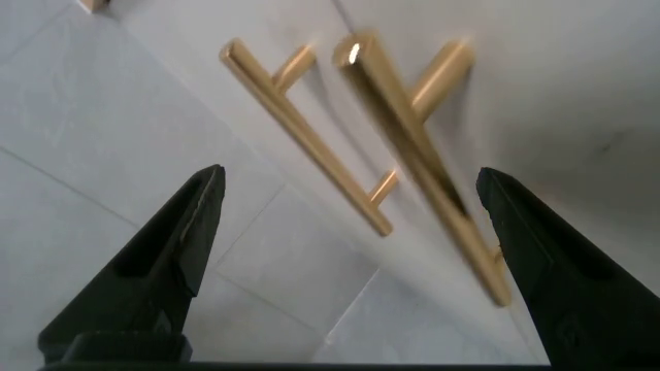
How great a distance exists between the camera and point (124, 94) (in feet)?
1.39

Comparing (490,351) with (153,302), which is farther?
(490,351)

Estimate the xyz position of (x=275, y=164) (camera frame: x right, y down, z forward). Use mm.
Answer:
(-87, -30, 559)

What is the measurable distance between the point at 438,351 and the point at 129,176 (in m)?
0.61

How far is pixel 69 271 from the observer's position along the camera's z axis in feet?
1.57

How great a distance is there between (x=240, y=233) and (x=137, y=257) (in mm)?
541

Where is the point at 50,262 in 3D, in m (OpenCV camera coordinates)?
(-0.380, 0.109, 0.460)

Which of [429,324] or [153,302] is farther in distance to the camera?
[429,324]

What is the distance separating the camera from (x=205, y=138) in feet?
1.64

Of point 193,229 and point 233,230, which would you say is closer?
point 193,229

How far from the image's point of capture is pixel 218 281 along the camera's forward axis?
61.1cm

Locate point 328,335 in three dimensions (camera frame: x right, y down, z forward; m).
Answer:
(-0.001, 0.364, 0.804)

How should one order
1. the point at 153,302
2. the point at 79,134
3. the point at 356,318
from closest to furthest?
the point at 153,302 < the point at 79,134 < the point at 356,318

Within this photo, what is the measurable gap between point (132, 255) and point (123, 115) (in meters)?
0.43

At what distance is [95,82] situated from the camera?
0.40 m

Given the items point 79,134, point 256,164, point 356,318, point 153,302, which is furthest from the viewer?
point 356,318

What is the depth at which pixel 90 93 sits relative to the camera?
405 mm

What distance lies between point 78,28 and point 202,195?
41.2cm

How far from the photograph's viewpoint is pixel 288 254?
2.207ft

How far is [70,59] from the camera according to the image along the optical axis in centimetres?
38.5

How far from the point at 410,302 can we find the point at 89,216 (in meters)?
0.61

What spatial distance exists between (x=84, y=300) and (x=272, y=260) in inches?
23.95

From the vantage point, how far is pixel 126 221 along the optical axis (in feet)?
1.63
